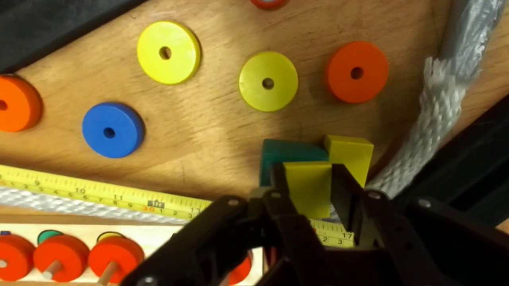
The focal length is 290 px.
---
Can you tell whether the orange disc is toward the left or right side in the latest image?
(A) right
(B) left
A
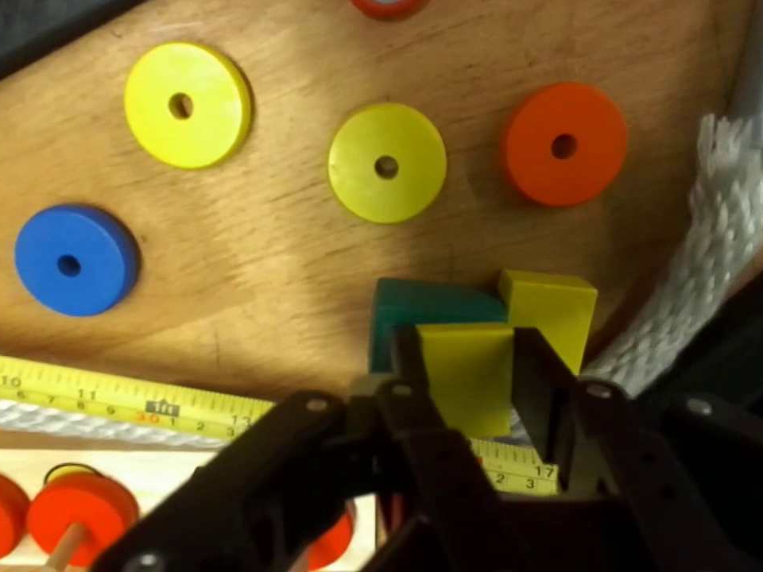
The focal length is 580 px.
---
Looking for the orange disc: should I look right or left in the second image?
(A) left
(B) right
B
